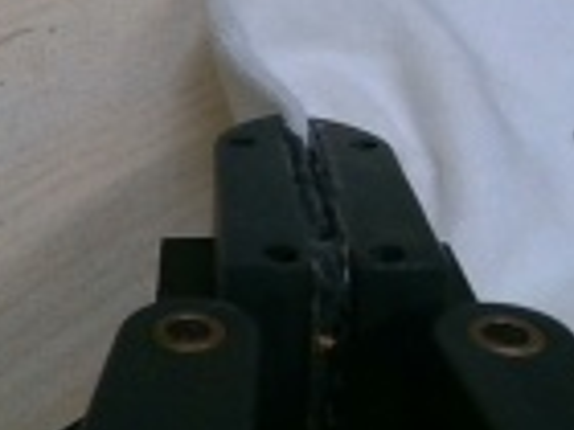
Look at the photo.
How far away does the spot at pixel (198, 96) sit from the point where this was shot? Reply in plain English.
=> 12.2 cm, roughly.
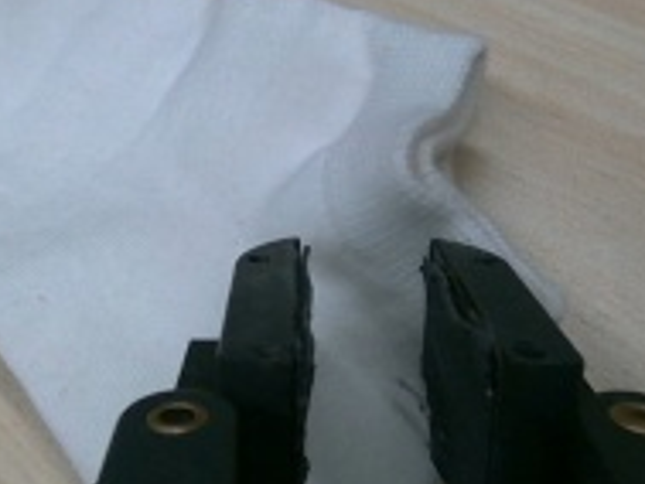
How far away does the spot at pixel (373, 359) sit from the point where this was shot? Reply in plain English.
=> 9.7 cm, roughly.
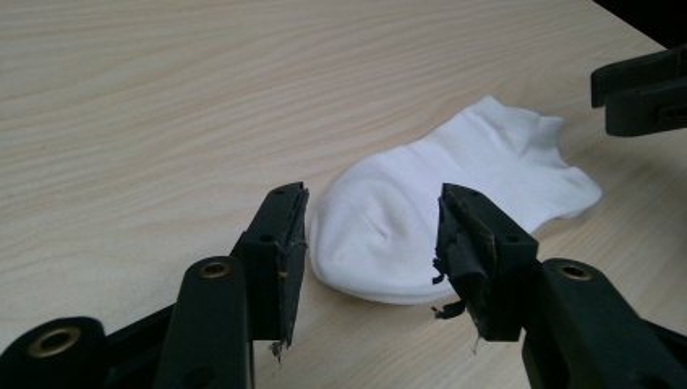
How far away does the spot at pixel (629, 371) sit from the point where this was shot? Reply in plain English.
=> 4.7 cm, roughly.
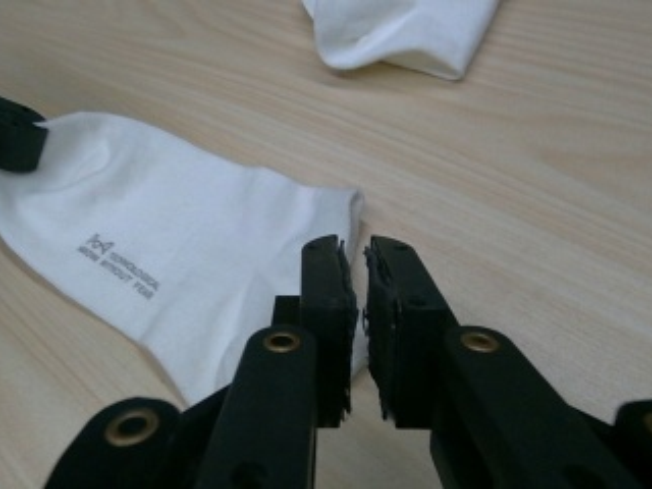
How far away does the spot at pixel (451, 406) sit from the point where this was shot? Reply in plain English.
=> 6.8 cm, roughly.
